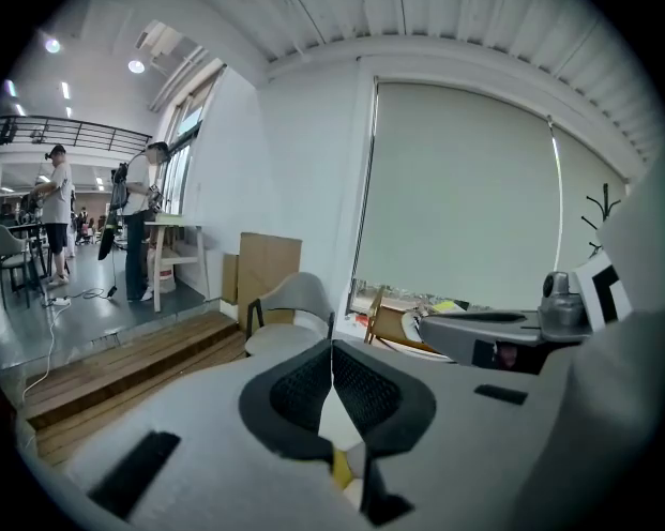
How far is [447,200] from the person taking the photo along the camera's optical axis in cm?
94.4

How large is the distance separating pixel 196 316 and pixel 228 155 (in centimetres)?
160.3

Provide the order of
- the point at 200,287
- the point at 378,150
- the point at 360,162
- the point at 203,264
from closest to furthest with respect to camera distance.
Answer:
1. the point at 360,162
2. the point at 378,150
3. the point at 203,264
4. the point at 200,287

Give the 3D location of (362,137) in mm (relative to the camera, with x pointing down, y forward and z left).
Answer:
(-840, 888, -201)

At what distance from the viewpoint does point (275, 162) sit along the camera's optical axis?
3.689 feet

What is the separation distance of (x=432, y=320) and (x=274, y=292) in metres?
1.01

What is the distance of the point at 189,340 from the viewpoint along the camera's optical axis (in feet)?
2.86

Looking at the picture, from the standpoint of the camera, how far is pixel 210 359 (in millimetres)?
894

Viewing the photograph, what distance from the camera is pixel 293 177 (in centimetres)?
109.0

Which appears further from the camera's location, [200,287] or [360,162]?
[200,287]

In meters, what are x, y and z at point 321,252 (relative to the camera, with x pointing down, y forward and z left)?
(-0.091, 1.092, 0.073)

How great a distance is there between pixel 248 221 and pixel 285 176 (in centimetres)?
49.9

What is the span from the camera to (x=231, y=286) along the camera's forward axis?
1.36 metres

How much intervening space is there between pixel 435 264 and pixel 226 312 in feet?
6.02

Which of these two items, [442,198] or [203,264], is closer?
[442,198]

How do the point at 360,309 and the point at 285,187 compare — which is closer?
the point at 285,187

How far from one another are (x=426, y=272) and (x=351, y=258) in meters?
0.55

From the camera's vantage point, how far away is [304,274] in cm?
112.6

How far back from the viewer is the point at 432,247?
102.7 cm

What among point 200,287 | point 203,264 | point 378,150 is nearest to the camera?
point 378,150

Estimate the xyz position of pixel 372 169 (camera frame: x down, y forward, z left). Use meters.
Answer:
(-0.708, 1.075, -0.295)

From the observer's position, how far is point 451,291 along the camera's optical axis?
1.02 m

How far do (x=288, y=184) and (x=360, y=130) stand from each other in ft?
2.10
